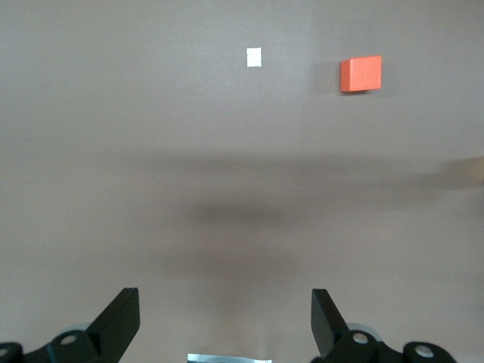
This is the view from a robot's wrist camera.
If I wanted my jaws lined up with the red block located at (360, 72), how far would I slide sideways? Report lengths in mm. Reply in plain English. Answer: The left/right gap between the gripper fingers and the red block located at (360, 72) measures 192 mm right.
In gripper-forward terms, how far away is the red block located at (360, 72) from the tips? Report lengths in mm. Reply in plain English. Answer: Along where the gripper points, the separation between its tips and the red block located at (360, 72) is 313 mm.
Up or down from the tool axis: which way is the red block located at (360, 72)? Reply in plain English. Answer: In the end effector's frame, the vertical direction toward the red block located at (360, 72) is up.
